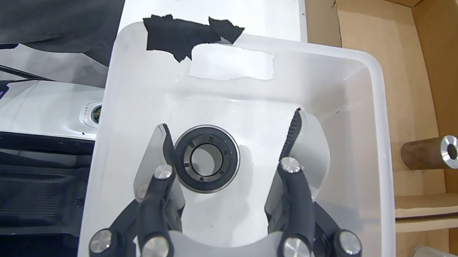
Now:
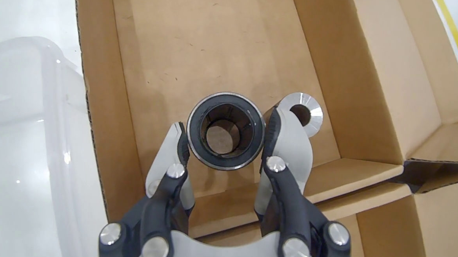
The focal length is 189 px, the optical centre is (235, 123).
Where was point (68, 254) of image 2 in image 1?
[388, 202]
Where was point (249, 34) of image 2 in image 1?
[398, 82]
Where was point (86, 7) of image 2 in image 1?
[336, 35]
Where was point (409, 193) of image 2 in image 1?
out of view
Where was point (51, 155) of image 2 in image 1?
[381, 134]
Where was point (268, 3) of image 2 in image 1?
[410, 63]
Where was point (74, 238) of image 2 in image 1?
[388, 192]
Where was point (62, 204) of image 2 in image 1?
[386, 167]
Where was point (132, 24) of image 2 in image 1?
hidden
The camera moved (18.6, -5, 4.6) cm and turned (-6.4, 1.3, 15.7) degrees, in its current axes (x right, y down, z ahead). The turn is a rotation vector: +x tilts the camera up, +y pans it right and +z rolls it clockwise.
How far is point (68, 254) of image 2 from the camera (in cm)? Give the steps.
In image 1: (388, 202)
Lens distortion: too large to triangulate
Depth by eye ≈ 8.0 cm
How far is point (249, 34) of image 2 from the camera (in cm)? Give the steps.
In image 1: (398, 82)
Lens distortion: too large to triangulate
Depth by eye ≈ 20.5 cm
